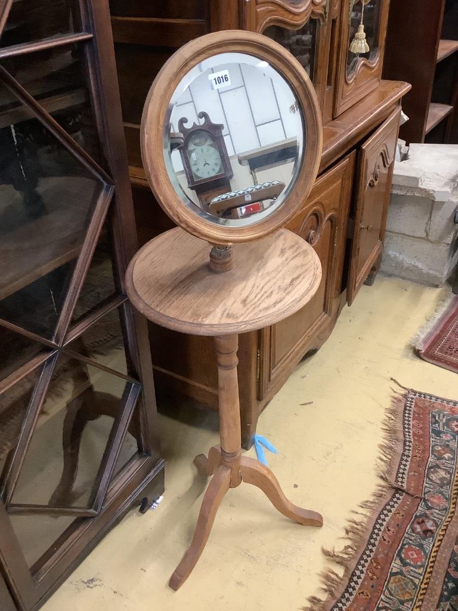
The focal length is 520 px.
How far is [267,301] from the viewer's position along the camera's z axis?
0.80 metres

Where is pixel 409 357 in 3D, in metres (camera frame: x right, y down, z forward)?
(0.61, 0.17, 1.76)

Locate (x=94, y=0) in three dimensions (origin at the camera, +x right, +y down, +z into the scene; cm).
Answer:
(-20, -45, 77)

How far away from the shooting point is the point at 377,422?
4.95ft

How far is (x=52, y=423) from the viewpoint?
0.98 metres

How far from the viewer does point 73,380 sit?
0.99 meters

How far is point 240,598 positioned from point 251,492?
0.27 m

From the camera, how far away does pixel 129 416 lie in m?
1.14

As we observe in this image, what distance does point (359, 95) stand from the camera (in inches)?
61.6

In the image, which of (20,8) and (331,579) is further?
(331,579)

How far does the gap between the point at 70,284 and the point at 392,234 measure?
5.04 ft

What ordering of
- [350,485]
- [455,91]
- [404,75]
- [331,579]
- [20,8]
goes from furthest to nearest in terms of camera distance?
[455,91], [404,75], [350,485], [331,579], [20,8]

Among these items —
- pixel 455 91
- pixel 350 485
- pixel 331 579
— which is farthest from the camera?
pixel 455 91

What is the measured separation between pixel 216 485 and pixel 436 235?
1.36 metres

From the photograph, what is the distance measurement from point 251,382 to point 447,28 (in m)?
2.18

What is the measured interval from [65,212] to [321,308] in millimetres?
933

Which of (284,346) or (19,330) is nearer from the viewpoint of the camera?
(19,330)

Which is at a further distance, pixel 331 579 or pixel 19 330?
pixel 331 579

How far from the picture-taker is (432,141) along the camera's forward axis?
2701 millimetres

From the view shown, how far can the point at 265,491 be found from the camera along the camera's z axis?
1182 mm

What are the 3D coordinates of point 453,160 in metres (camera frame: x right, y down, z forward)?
(0.87, -0.56, 2.03)

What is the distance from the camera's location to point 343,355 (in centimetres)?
177

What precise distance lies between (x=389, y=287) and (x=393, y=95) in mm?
758
